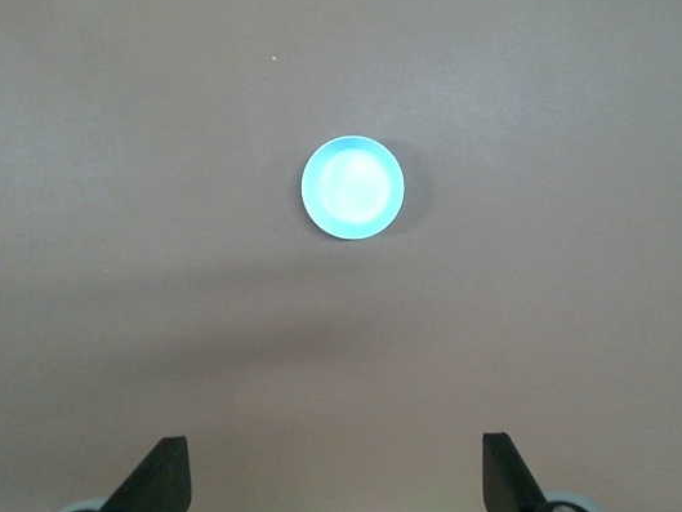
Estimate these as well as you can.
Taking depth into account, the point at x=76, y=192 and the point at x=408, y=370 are 48.1 cm apart.
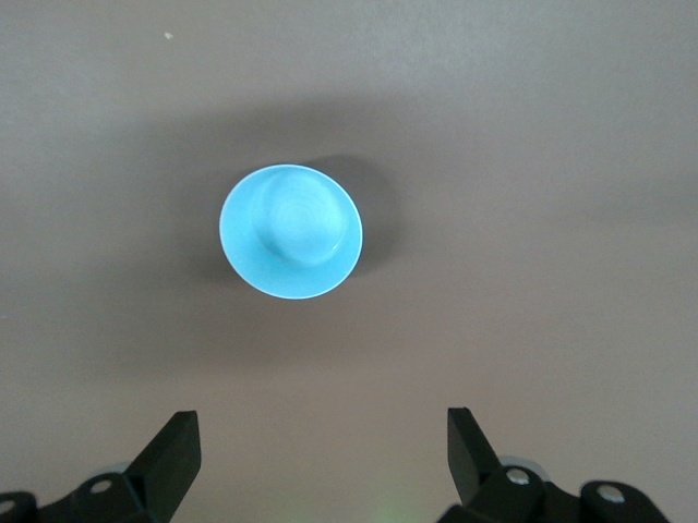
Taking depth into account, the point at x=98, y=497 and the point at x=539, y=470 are 53.3 cm apart.
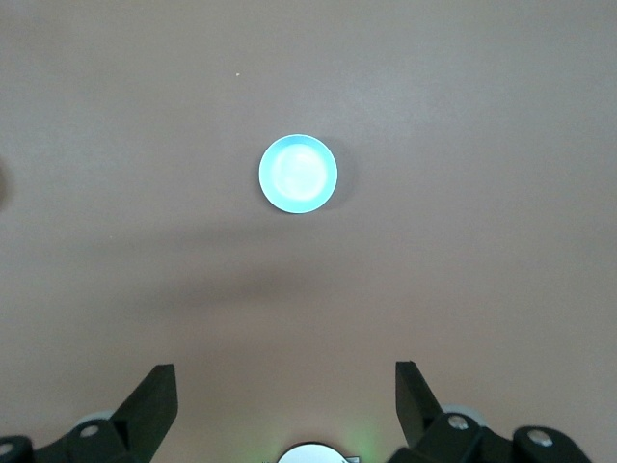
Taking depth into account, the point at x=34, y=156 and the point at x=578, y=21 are 87.7 cm apart.
